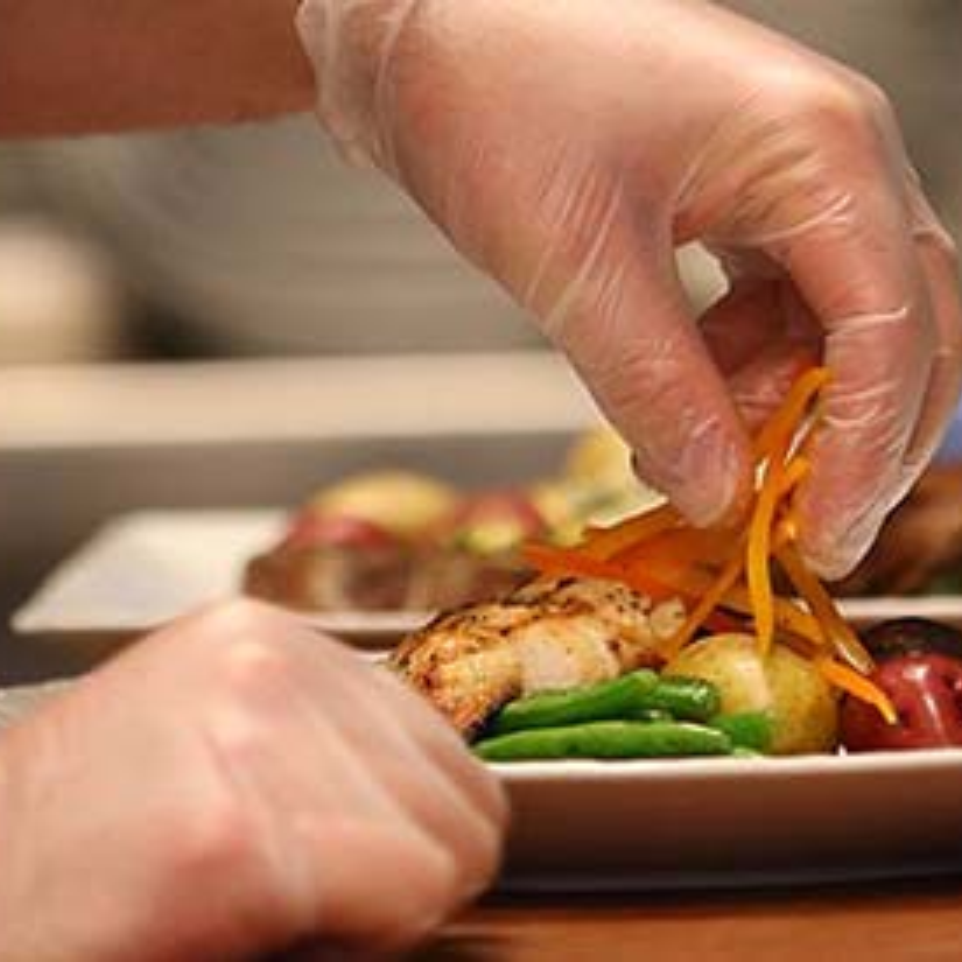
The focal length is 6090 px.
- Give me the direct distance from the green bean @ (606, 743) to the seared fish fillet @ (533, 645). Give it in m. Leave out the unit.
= 0.05
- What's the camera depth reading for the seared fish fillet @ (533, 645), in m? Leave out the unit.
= 1.55
